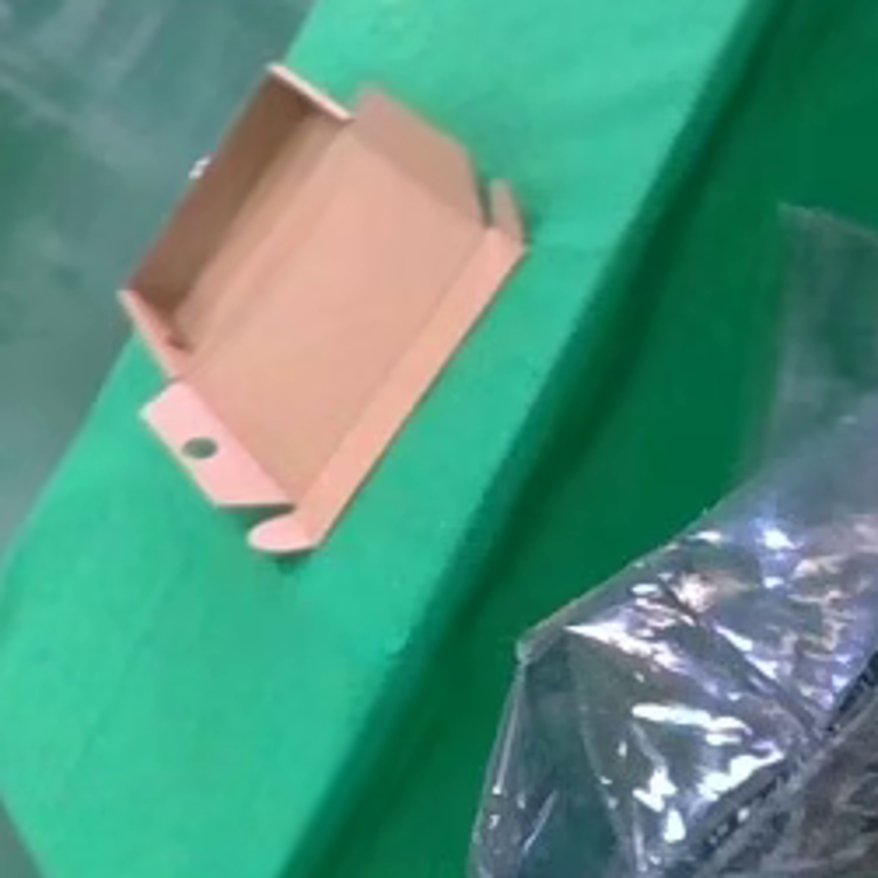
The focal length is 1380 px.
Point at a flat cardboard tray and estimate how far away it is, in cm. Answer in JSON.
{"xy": [320, 306], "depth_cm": 99.0}
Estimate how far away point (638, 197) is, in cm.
80.6
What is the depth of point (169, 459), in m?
1.122
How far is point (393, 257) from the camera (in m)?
0.955
